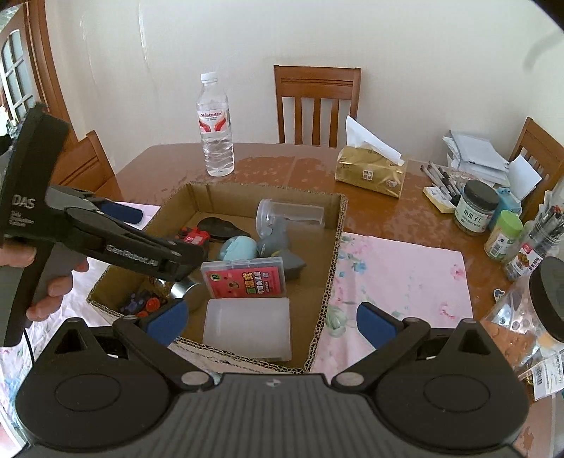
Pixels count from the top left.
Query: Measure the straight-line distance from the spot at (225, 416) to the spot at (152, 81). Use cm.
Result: Around 160.9 cm.
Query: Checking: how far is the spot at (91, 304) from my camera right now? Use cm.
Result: Around 23.3 cm.
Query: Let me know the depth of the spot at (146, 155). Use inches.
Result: Around 26.4 in.
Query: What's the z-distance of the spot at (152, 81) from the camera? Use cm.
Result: Around 116.6 cm.
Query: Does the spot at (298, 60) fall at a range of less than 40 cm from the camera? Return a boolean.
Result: False
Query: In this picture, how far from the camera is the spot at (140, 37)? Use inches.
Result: Around 38.2 in.
